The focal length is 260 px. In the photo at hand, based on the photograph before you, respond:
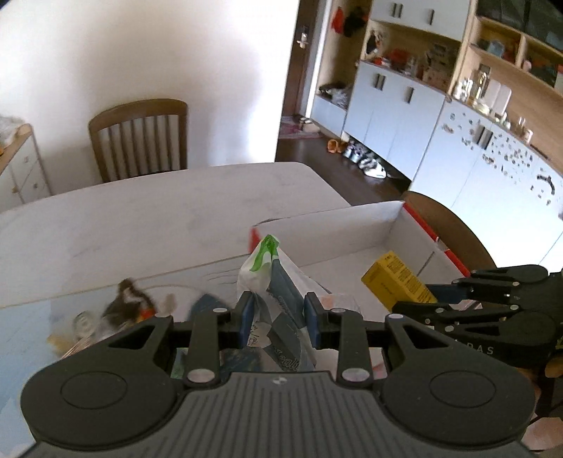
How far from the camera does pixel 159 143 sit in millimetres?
1052

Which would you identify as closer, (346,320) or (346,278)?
(346,320)

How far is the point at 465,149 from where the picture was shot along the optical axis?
1.420 metres

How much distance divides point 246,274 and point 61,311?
35.9 centimetres

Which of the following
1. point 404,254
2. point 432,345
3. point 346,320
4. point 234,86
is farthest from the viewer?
point 234,86

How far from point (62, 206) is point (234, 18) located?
3.291ft

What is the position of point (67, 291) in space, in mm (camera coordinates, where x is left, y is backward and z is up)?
(342, -314, -93)

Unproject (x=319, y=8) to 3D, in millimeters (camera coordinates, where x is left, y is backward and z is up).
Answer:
(-439, -2077, 2471)

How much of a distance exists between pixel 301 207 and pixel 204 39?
91.5cm

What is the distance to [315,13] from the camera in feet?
7.049

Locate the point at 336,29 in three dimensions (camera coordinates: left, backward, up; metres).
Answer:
(-0.620, -2.199, 2.240)

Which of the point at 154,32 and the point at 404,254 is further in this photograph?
the point at 154,32

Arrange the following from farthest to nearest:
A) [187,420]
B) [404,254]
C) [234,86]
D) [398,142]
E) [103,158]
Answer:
[398,142], [234,86], [103,158], [404,254], [187,420]

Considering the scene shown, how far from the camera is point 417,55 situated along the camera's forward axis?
5.691 ft

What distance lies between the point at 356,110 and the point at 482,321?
255.9 centimetres

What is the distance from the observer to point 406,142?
1.882 metres

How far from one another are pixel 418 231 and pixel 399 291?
9.31 inches

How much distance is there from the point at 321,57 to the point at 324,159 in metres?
1.267

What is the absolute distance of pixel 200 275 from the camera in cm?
39.0

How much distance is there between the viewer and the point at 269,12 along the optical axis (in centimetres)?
87.5

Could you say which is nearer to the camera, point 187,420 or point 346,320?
point 187,420

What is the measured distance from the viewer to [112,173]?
3.289 feet

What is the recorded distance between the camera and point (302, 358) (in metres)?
0.142
